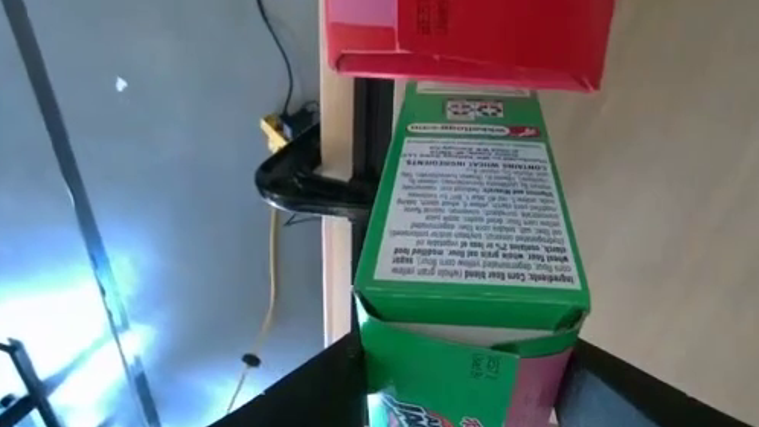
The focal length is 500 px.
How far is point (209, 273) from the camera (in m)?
1.615
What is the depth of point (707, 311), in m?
0.215
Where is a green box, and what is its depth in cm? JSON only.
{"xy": [462, 221], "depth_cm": 9.8}
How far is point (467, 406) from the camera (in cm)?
9.7
